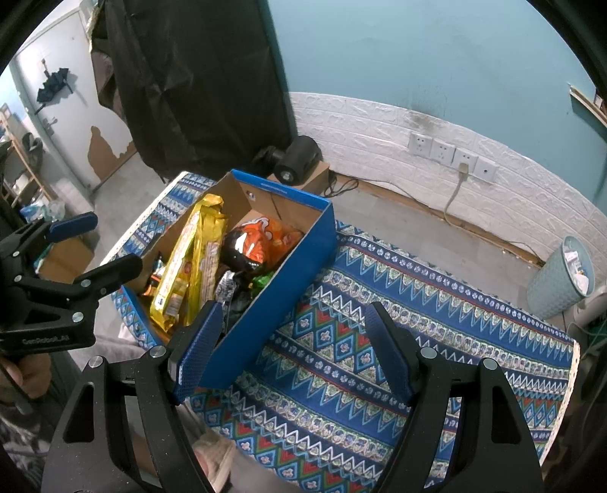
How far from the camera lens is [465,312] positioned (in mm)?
294

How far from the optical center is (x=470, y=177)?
0.630 m

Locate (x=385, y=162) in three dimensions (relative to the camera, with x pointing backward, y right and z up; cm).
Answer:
(-83.7, 36.2, 33.0)

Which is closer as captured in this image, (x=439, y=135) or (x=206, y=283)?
(x=206, y=283)

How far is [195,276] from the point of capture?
11.81 inches

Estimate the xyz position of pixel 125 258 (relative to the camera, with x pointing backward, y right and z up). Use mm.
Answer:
(-126, -111, -9)

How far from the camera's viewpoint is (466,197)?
2.293 feet

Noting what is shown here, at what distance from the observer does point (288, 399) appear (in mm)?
274

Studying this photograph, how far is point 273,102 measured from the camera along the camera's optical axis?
78.8 cm

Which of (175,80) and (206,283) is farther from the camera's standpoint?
(175,80)

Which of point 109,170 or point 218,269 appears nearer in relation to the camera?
point 218,269

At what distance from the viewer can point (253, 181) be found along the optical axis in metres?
0.408

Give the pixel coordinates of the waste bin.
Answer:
(557,284)

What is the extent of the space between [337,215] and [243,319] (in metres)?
0.775

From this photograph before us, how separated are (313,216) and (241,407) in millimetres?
311

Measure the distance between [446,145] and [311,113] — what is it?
0.544 m

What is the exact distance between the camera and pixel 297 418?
258 mm

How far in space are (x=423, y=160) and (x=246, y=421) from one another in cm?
90.2

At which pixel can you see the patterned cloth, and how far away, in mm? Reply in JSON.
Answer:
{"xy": [341, 341], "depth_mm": 317}
